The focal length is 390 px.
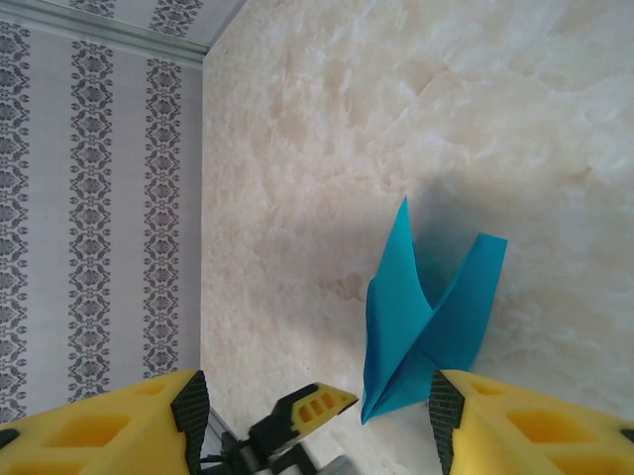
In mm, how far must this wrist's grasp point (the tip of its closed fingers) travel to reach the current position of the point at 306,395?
185

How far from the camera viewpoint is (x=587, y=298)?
0.206 meters

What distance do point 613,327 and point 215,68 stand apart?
75.3 cm

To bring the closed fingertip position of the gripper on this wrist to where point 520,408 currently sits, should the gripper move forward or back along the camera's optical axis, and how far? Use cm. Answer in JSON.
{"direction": "back", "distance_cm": 2.3}

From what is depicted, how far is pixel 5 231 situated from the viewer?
68.1 cm

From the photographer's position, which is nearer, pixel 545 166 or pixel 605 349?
pixel 605 349

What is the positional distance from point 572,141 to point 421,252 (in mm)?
127

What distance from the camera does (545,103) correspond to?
22.5 cm

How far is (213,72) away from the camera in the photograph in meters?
0.760

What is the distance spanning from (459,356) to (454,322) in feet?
0.080

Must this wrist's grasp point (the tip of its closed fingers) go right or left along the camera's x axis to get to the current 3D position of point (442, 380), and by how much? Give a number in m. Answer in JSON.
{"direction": "right", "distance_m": 0.027}

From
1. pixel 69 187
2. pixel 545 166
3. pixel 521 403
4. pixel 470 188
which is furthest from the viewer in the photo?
pixel 69 187

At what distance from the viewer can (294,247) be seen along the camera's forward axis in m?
0.477

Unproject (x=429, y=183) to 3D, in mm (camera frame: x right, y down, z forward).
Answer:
(86, -45, 298)

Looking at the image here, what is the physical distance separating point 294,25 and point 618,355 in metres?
0.468

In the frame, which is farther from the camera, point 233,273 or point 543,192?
point 233,273

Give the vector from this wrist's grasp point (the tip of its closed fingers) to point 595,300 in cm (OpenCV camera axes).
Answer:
(14.6, -0.5, 10.9)

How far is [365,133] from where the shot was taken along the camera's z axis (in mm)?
364

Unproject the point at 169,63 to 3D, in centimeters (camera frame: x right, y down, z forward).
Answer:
(-31.6, -38.2, 83.0)

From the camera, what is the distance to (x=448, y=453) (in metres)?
0.083

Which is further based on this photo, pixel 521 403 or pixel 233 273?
pixel 233 273

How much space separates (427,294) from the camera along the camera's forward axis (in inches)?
11.48

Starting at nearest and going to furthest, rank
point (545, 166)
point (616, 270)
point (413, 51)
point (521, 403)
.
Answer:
point (521, 403)
point (616, 270)
point (545, 166)
point (413, 51)

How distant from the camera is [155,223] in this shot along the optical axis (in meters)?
0.814

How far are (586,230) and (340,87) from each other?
0.892 ft

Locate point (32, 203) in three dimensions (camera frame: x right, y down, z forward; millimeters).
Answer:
(-519, -70, 702)

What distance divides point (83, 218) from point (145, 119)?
0.775 feet
